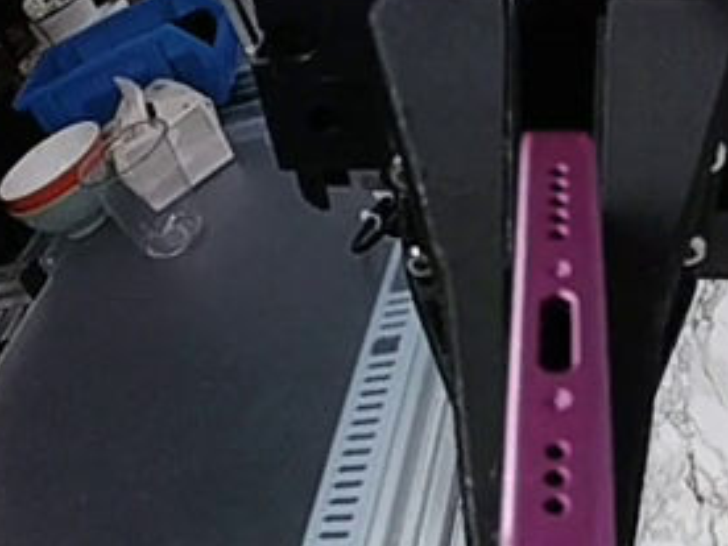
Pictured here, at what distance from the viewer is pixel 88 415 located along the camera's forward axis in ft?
2.11

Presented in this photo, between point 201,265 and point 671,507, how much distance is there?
0.45 metres

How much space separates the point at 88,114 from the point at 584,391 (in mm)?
927

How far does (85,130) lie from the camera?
85.0 centimetres

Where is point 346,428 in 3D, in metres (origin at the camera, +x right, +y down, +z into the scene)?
(-0.011, 0.090, 0.526)

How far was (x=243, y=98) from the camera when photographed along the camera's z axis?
0.96 metres

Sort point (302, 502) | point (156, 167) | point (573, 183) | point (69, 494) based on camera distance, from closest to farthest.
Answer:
point (573, 183)
point (302, 502)
point (69, 494)
point (156, 167)

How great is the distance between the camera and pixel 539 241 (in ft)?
0.31

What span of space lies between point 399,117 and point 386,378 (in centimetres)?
43.7

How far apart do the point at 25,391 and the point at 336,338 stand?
0.946 feet

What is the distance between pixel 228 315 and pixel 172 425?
0.10 meters

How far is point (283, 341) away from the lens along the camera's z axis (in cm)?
61.3

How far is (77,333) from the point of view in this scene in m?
0.74

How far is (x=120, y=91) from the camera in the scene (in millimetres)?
920

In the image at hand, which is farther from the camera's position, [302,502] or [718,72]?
[302,502]

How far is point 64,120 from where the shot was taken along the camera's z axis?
3.080 feet

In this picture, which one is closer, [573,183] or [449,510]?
[573,183]

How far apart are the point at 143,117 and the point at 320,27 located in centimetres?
73.5

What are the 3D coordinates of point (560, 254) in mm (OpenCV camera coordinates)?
(20, -2, 92)

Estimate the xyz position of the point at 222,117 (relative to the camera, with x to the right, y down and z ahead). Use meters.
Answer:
(-0.150, -0.160, 0.941)

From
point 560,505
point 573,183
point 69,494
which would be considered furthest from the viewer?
point 69,494

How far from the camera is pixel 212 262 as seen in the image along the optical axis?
2.392ft

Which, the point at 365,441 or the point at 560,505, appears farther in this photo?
the point at 365,441
